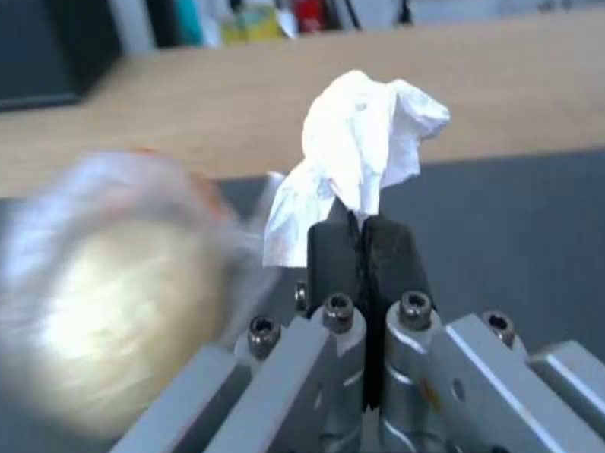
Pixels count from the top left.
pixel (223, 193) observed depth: 26.5 centimetres.
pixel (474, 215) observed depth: 23.2 centimetres.
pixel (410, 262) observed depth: 10.8 centimetres.
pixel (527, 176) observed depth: 25.1 centimetres.
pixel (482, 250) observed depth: 21.3 centimetres.
